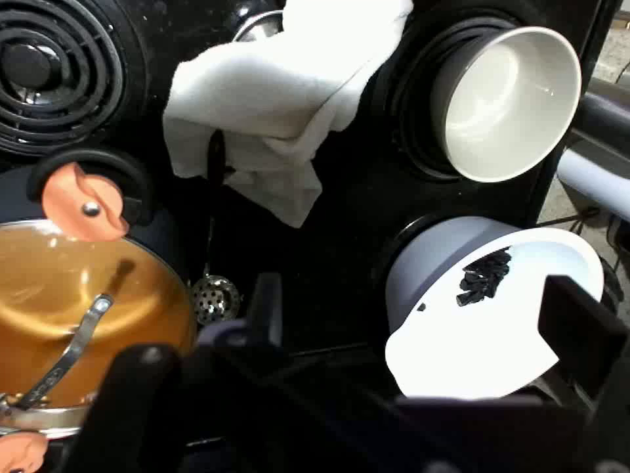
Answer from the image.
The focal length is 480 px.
how far away is the spot at pixel (309, 93) from the camera in this shot
Use cm.
roughly 44.6 cm

Checking: how far is the spot at pixel (546, 35) from my camera right now, in cm?
roughly 43.6 cm

How much further from the camera does the spot at pixel (459, 345) appear to be than the spot at pixel (264, 376), in cm?
roughly 59.7 cm

What's the range from the camera to the spot at pixel (180, 143), in cm?
roughly 46.5 cm

How much distance lies between the spot at pixel (180, 143) and the spot at pixel (264, 376), point to point, in cm?
roughly 40.4 cm

From the viewpoint of this shot, is the spot at pixel (610, 223) under 100 cm away? (Y/N)
Y

Any idea how far the spot at pixel (459, 345) is from the spot at pixel (298, 114), in cm?
roughly 42.6 cm

